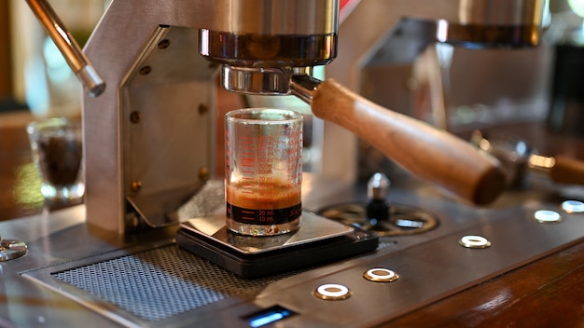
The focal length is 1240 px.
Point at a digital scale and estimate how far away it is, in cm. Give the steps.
Location: (273, 248)
Edge pixels: (178, 244), (378, 242)
Apparent size = √((378 − 178)² + (244 − 242)²) = 200 px
Physical size ≈ 14.2 cm
Depth = focal length × physical size ÷ apparent size = 1240 × 14.2 ÷ 200 = 88.0 cm
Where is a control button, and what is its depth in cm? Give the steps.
Location: (332, 292)
Edge pixels: (314, 292), (350, 293)
Apparent size = √((350 − 314)² + (293 − 292)²) = 36 px
Physical size ≈ 2.4 cm
Depth = focal length × physical size ÷ apparent size = 1240 × 2.4 ÷ 36 = 82.7 cm
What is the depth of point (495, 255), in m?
0.914
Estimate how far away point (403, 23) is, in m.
1.117
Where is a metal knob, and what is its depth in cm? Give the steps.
Location: (378, 198)
Edge pixels: (374, 225), (379, 173)
Apparent size = √((379 − 374)² + (225 − 173)²) = 52 px
Physical size ≈ 4.2 cm
Depth = focal length × physical size ÷ apparent size = 1240 × 4.2 ÷ 52 = 100.2 cm
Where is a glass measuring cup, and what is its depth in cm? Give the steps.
Location: (263, 170)
Edge pixels: (263, 108), (263, 235)
Apparent size = 235 − 108 = 127 px
Physical size ≈ 9.0 cm
Depth = focal length × physical size ÷ apparent size = 1240 × 9.0 ÷ 127 = 87.9 cm
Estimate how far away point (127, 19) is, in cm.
91.1
